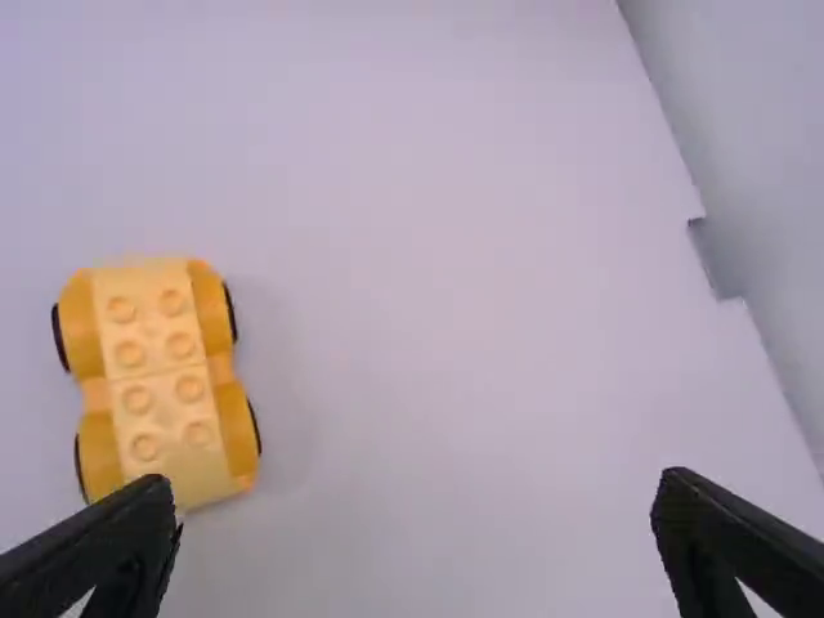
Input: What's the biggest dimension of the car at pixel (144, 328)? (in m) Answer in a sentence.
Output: Physically, the car at pixel (144, 328) is about 0.088 meters in length.
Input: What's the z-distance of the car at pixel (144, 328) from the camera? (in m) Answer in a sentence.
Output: In this image, the depth of the car at pixel (144, 328) is roughly 0.173 meters.
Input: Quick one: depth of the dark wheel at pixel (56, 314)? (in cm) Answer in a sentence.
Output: From where the picture was taken, the dark wheel at pixel (56, 314) is about 17.6 centimeters away.
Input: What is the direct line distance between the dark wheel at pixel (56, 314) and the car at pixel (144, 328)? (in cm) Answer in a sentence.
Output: Measured in 3D, the distance from the dark wheel at pixel (56, 314) to the car at pixel (144, 328) is 3.4 centimeters.
